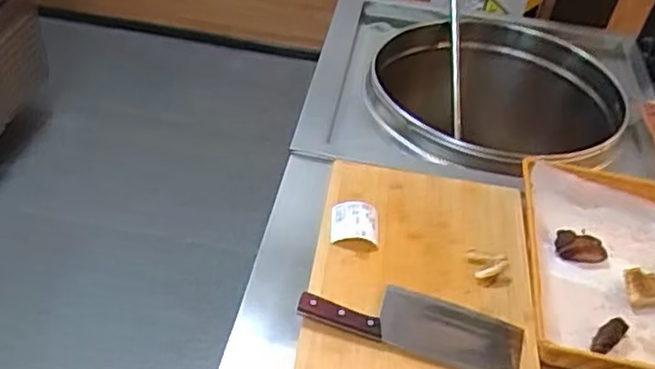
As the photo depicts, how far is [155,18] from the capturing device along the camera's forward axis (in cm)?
256.6

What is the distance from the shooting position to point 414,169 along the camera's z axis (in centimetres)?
109.7

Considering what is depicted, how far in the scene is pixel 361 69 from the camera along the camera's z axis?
4.135ft

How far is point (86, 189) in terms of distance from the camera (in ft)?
7.197

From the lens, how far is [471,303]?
913mm

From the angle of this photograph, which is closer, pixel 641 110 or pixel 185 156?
pixel 641 110

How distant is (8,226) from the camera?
1983 millimetres

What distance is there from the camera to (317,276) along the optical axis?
0.919m

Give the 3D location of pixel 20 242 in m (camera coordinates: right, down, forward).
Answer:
(-0.936, 0.176, 1.977)

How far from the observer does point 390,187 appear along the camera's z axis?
3.429 ft

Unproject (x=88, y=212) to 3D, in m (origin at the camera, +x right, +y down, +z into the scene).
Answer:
(-0.780, 0.090, 2.137)

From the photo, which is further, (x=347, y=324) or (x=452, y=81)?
(x=452, y=81)

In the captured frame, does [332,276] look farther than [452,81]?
No

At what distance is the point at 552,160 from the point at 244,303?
52.0 cm

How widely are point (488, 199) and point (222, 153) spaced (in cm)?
131.9

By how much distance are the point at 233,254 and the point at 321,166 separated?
91.4 cm

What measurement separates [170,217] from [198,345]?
21.34 inches

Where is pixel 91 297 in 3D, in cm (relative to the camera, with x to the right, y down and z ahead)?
(-68.7, 32.9, 189.1)

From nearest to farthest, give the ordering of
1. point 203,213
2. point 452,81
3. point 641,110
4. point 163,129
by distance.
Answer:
point 641,110 → point 452,81 → point 203,213 → point 163,129

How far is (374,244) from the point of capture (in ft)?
3.160

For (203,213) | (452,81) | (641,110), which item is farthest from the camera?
(203,213)

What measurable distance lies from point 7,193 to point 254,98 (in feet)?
2.780

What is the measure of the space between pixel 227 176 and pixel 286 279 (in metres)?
1.192
